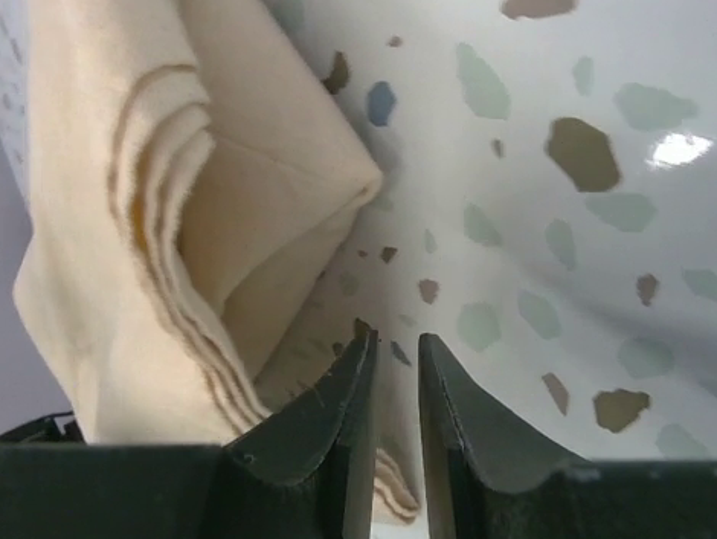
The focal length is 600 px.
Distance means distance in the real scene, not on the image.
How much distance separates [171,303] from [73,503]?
12.6cm

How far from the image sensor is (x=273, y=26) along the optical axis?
190mm

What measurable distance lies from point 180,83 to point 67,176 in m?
0.12

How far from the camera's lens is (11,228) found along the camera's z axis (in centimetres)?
73.5

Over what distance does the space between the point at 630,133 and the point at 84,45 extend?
13.2 centimetres

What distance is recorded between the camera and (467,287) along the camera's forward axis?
7.39 inches

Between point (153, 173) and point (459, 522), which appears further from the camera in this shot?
point (153, 173)

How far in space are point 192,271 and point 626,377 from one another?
0.13 metres

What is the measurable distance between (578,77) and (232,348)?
113 millimetres

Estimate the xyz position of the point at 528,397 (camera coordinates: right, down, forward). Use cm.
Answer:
(5.4, 4.0, 18.4)

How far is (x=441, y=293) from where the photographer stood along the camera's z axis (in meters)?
0.20

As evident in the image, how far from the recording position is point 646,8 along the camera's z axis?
0.384 feet

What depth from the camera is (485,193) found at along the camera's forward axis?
0.551 ft

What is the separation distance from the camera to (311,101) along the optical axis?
0.597 feet

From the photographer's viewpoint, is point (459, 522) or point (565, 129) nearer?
point (459, 522)

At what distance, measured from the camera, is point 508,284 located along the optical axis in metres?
0.17

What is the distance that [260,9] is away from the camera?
191 millimetres

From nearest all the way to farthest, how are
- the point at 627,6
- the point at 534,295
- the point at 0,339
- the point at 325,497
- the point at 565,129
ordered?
the point at 325,497
the point at 627,6
the point at 565,129
the point at 534,295
the point at 0,339

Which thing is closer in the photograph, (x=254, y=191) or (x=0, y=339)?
(x=254, y=191)

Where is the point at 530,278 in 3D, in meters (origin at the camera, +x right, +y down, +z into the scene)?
(0.049, 0.003, 0.166)

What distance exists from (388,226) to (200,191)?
0.210 ft

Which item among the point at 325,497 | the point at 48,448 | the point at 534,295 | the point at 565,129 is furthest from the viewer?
the point at 534,295

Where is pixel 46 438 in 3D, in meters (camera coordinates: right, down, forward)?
(-0.265, 0.145, 0.527)
